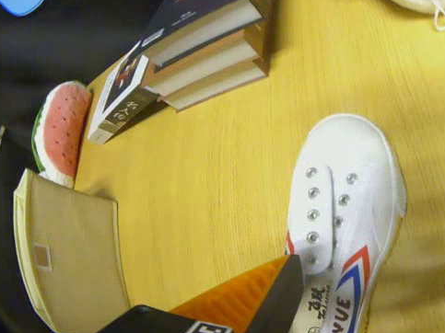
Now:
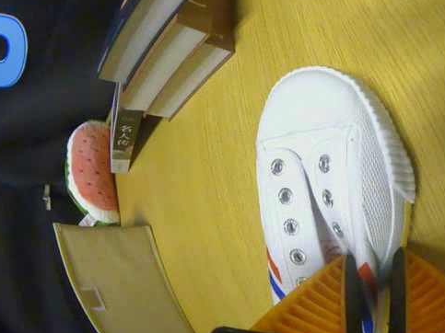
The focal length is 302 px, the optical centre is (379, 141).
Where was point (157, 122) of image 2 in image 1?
[160, 109]
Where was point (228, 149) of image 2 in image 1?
[241, 153]
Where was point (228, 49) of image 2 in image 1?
[264, 71]
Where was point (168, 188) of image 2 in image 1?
[154, 171]
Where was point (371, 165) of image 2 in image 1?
[384, 185]
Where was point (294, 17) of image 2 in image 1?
[331, 67]
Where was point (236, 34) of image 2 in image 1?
[272, 61]
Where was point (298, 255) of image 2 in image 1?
[315, 238]
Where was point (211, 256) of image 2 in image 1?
[188, 241]
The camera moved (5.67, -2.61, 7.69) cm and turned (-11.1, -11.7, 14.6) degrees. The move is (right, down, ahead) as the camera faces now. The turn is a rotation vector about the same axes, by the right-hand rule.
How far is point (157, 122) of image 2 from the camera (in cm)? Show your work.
Match in image 1: (160, 109)
Lens distortion: too large to triangulate
Depth ≈ 38.1 cm
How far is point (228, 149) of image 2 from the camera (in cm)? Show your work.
Match in image 1: (241, 153)
Lens distortion: too large to triangulate
Depth ≈ 26.4 cm
